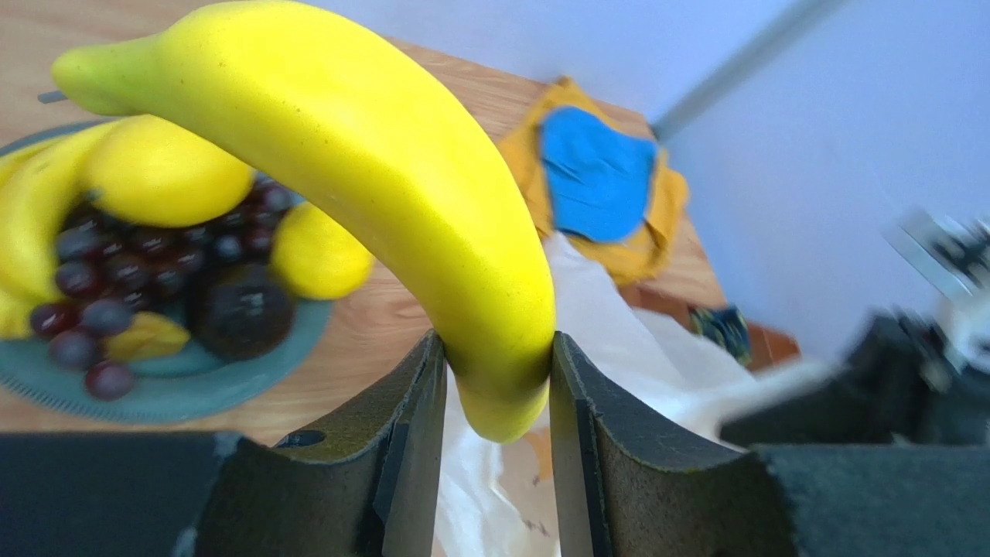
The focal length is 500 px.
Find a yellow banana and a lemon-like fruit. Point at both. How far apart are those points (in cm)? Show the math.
Yellow banana: at (42, 190), depth ~ 25.8 cm
Lemon-like fruit: at (321, 260), depth ~ 33.6 cm
Gap across the image ~ 12.2 cm
Depth gap = 33.6 - 25.8 = 7.8 cm
Straight-line distance = sqrt(gap across the image**2 + depth gap**2) = sqrt(12.2**2 + 7.8**2) = 14.5 cm
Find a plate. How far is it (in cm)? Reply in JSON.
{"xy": [194, 385], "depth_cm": 31.4}
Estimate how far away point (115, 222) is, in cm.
27.9
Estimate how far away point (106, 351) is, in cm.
25.4
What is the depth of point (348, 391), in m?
0.384
